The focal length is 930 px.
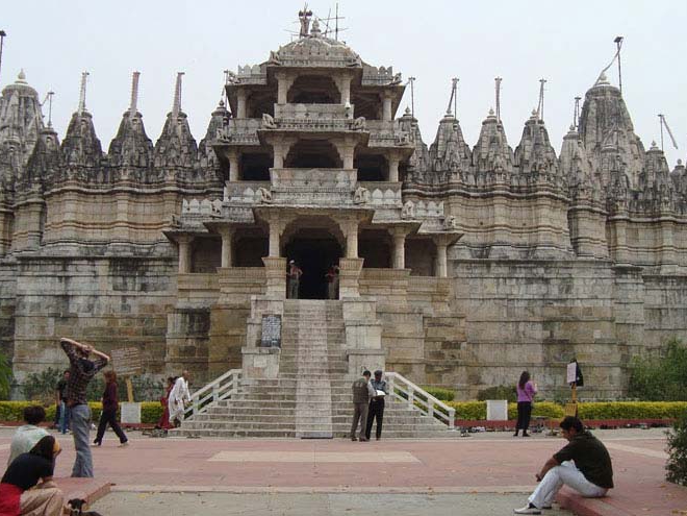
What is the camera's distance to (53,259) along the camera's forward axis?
3715 centimetres

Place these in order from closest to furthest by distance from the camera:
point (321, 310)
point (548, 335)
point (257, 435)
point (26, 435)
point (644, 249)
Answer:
point (26, 435) < point (257, 435) < point (321, 310) < point (548, 335) < point (644, 249)

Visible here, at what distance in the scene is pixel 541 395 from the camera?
3698 cm

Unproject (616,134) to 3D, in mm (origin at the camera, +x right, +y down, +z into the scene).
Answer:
(18622, -8375, 63667)

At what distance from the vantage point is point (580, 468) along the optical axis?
457 inches

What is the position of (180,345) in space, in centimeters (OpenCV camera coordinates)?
(-593, 318, 3372)

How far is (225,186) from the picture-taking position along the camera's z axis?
127ft

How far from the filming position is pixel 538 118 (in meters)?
45.3

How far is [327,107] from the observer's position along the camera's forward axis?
36932mm

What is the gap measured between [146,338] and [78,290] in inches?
133

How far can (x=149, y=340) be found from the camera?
36.6 metres

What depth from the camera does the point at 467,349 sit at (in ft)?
124

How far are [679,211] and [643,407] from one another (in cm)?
2155

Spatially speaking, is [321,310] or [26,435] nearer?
[26,435]

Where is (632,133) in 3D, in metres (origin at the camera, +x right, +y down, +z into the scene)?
(20.18, -8.66, 65.29)

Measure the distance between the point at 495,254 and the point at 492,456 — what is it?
2436 centimetres

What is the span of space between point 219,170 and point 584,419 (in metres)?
20.6

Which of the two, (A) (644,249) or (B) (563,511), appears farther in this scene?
(A) (644,249)

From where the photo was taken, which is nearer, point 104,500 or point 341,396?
point 104,500

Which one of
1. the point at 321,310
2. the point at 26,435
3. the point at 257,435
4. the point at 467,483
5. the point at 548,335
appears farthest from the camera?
the point at 548,335

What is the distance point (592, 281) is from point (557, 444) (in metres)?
18.1

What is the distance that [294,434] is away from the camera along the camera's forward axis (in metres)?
23.3

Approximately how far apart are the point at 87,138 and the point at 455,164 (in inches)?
681
